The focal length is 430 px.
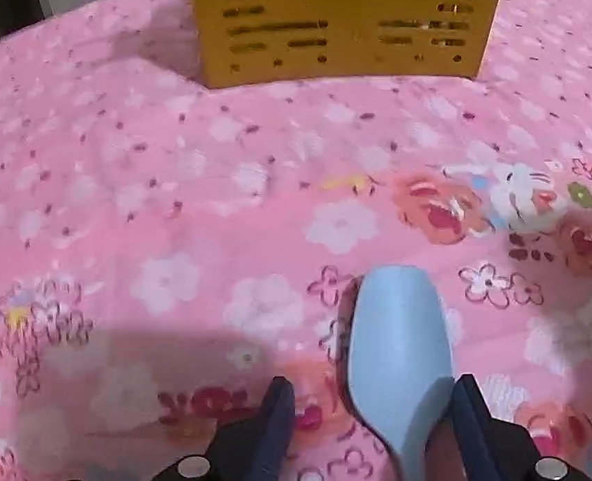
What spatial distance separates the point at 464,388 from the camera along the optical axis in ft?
0.34

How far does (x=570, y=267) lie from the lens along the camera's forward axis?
5.56 inches

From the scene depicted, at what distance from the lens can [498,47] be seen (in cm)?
23.6

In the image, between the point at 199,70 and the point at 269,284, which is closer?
the point at 269,284

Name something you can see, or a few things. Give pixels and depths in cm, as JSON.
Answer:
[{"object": "pink flowered tablecloth", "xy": [96, 174], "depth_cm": 18.2}, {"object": "light blue spoon", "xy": [402, 340], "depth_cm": 12.0}]

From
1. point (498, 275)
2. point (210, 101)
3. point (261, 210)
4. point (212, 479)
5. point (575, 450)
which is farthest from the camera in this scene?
point (210, 101)

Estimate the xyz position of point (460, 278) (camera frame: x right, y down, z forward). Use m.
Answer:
(0.057, 0.013, 0.141)

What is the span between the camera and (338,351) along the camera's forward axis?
0.13m

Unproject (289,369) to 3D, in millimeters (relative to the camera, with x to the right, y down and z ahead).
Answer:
(-3, 39, 127)

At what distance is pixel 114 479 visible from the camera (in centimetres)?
10.8

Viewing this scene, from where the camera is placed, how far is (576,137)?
18.6cm

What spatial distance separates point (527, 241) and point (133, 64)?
0.24 m

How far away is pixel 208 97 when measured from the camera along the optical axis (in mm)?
209

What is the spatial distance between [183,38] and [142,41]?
3.1 cm

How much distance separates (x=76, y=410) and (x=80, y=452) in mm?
14

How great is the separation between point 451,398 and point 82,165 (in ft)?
0.61

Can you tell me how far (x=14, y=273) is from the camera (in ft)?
0.51

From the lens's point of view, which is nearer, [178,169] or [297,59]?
[178,169]
